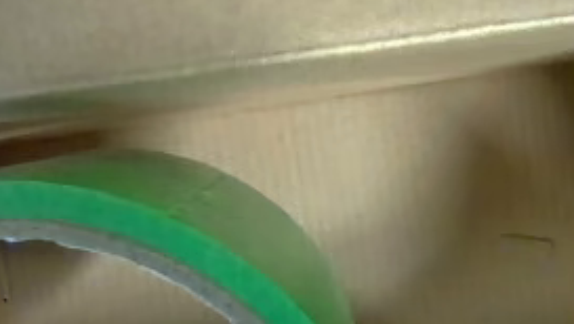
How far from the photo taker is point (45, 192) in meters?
0.076

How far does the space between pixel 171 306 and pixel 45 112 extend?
10.0 centimetres

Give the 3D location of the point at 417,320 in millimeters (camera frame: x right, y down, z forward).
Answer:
(40, 48, 202)

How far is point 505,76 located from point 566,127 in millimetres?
25

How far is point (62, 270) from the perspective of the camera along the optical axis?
200 millimetres

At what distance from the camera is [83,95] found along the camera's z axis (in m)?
0.102

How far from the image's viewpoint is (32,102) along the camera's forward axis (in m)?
0.100

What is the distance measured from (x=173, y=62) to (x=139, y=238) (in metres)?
0.030

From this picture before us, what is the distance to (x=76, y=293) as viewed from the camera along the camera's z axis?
20.0cm

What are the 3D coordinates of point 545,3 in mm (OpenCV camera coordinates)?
(38, -23, 97)

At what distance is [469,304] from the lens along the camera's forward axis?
0.202m

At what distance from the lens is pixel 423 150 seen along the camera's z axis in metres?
0.200

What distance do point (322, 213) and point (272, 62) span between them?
0.354 feet

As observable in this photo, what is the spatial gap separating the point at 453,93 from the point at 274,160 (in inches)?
2.20

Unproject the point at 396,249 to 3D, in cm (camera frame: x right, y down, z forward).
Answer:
(3.3, 2.6, 20.1)

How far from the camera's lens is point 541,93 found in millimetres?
199

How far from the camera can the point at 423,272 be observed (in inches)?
7.92
